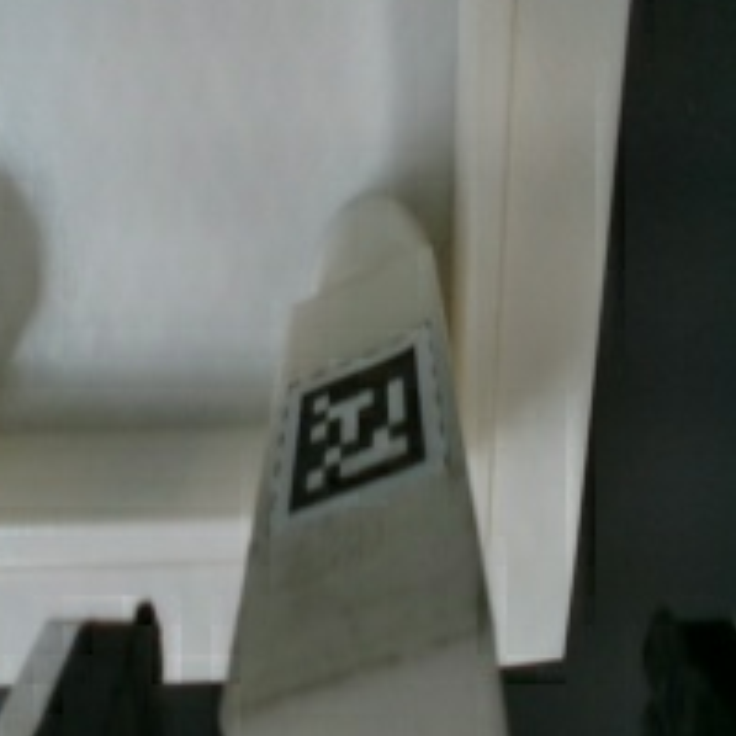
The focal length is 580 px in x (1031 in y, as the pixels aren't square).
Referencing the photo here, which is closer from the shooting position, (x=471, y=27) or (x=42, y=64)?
(x=471, y=27)

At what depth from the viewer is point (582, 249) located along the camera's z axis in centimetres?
11.7

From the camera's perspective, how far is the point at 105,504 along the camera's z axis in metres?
0.14

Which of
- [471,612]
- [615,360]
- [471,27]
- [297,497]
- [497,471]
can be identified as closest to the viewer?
[471,612]

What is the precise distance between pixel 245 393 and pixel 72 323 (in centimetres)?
4.5

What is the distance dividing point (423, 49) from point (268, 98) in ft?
0.12

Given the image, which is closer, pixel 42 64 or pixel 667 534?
pixel 42 64

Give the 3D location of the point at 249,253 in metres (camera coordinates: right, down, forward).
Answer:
(-0.029, -0.016, 0.145)

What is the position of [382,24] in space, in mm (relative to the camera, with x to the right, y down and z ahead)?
(3, -44, 131)

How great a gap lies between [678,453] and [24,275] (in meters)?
0.17

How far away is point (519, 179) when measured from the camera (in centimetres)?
11.4

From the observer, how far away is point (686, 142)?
0.14 m

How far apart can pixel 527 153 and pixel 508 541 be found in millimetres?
51

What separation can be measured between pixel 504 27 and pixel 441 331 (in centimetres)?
3.5

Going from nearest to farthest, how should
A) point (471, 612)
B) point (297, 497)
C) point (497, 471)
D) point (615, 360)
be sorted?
point (471, 612) < point (297, 497) < point (497, 471) < point (615, 360)

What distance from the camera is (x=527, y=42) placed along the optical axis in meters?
0.11

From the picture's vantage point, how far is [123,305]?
14.8cm

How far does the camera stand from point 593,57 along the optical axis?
0.354ft

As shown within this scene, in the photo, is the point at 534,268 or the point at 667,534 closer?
the point at 534,268

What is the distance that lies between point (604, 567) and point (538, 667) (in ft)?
0.09

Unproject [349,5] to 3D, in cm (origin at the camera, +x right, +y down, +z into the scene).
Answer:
(-0.4, -4.6, 13.0)

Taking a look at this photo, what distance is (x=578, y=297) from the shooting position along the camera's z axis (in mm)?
120

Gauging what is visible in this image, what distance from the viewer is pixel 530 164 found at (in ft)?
0.37
